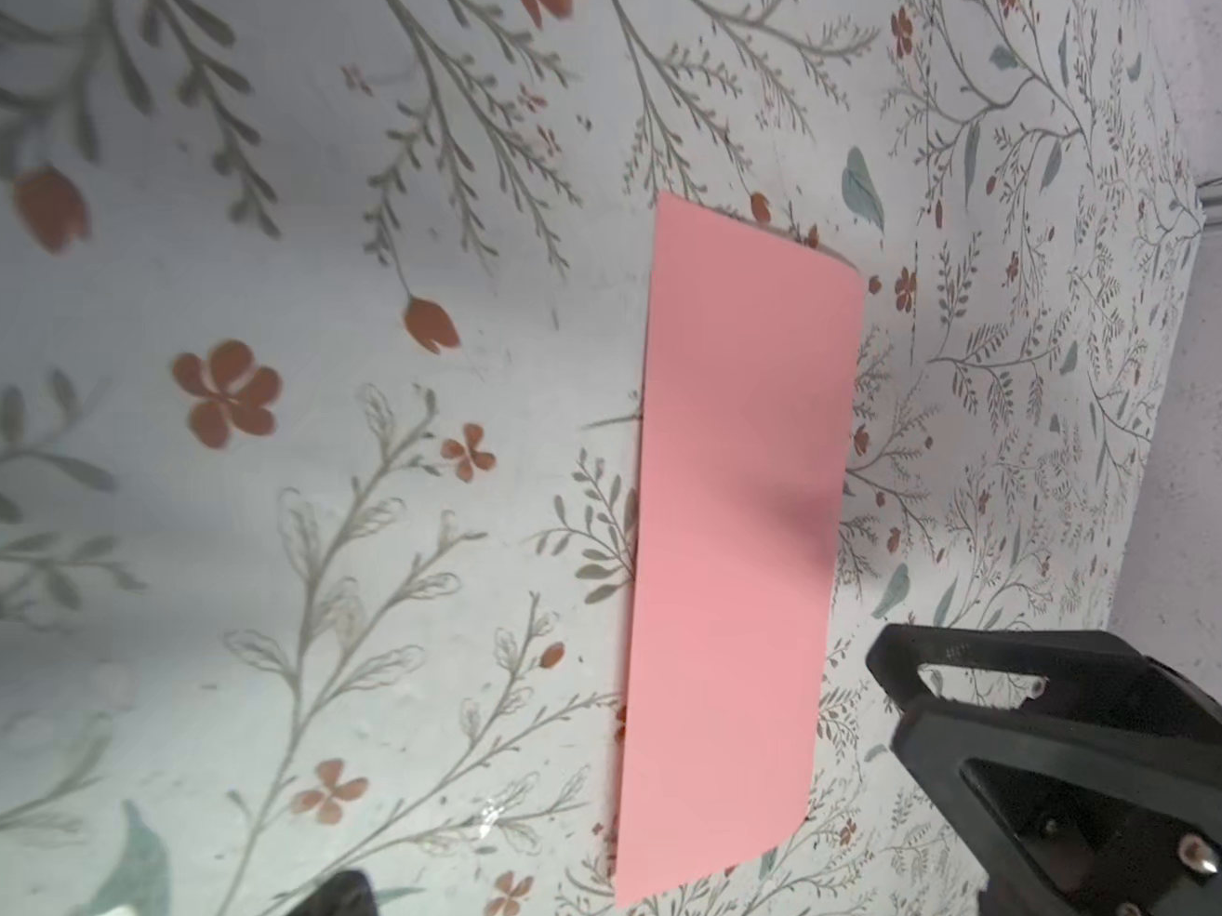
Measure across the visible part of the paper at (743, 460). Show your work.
True size ≈ 21.3 cm
Edges: (712, 873), (761, 231)
Size in pixels = √((761 − 712)² + (873 − 231)²) = 644 px
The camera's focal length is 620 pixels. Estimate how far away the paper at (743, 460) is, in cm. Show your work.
Depth = focal length × true size / size in pixels = 620 × 21.3 / 644 = 20.5 cm
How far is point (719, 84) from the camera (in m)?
0.172
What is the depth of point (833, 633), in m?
0.266
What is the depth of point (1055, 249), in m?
0.353
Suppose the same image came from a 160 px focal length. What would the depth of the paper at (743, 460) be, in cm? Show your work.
Depth = focal length × true size / size in pixels = 160 × 21.3 / 644 = 5.3 cm
